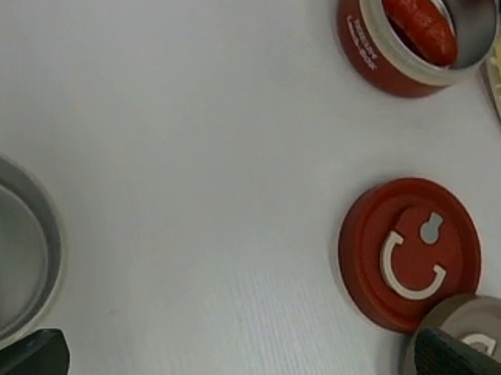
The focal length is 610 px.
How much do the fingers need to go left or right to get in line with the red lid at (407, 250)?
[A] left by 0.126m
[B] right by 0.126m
B
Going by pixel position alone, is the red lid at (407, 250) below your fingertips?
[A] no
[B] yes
A
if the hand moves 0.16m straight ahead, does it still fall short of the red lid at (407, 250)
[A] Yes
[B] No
A
